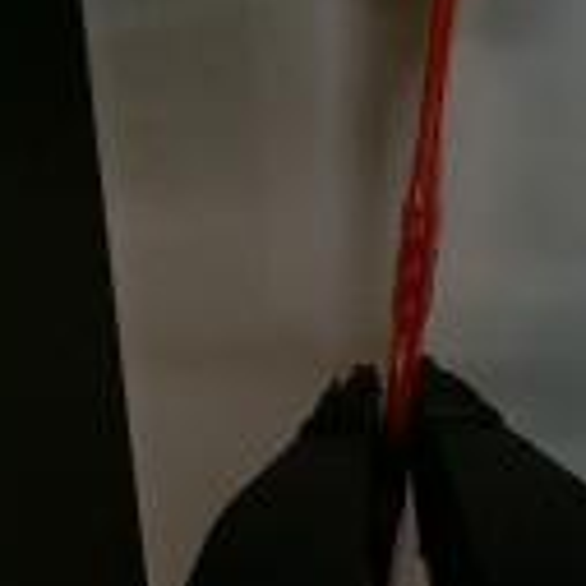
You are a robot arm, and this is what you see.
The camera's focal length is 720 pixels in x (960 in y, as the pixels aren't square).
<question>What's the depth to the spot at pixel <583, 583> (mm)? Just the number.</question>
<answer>72</answer>
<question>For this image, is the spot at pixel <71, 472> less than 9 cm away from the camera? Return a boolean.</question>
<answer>False</answer>
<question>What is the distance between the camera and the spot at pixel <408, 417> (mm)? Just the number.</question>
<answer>117</answer>
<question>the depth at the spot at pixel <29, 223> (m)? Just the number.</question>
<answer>0.187</answer>
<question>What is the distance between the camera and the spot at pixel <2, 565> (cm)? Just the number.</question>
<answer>20.8</answer>
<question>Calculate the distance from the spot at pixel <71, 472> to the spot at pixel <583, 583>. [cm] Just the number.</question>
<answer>15.4</answer>
